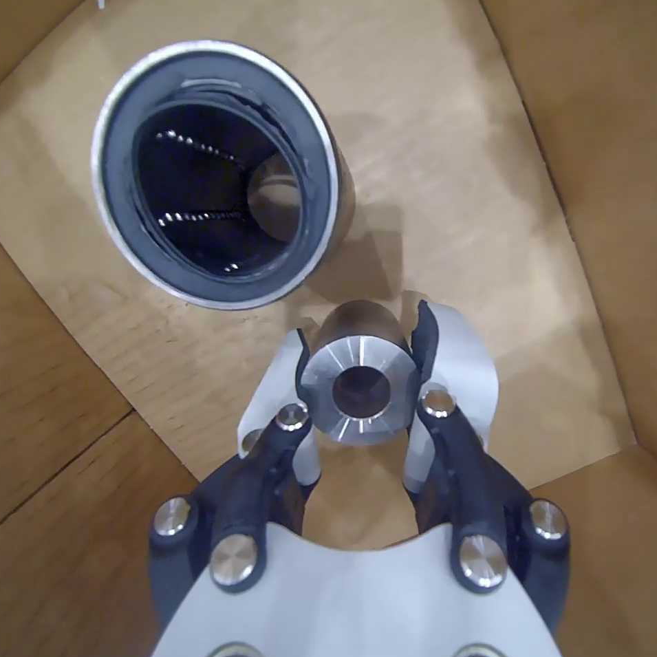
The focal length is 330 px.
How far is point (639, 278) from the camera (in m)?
0.104
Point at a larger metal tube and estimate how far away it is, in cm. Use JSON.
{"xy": [214, 173], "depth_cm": 9.3}
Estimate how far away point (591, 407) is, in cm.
15.6
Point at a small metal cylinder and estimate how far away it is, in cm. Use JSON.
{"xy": [359, 396], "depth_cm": 10.2}
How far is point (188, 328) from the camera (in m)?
0.146
